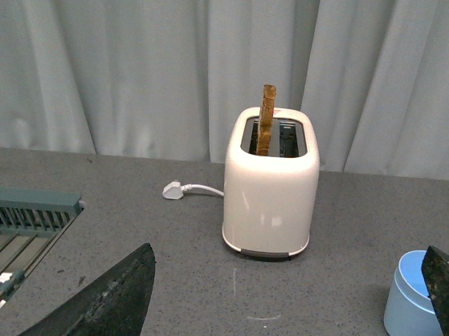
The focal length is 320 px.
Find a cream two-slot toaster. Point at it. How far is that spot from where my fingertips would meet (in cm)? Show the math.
Where the fingertips would meet: at (289, 255), depth: about 10.2 cm
Cream two-slot toaster: at (270, 190), depth: about 41.9 cm
Ahead = object depth - fingertip depth = 41.9 - 10.2 = 31.7 cm
Right of the fingertips: about 0.7 cm
Down from the fingertips: about -2.7 cm
Straight-line distance = sqrt(ahead^2 + right^2 + down^2) = sqrt(31.7^2 + 0.7^2 + (-2.7)^2) = 31.8 cm
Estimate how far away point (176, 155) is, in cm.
75.3
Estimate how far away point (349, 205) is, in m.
0.63
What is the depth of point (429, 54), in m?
0.59
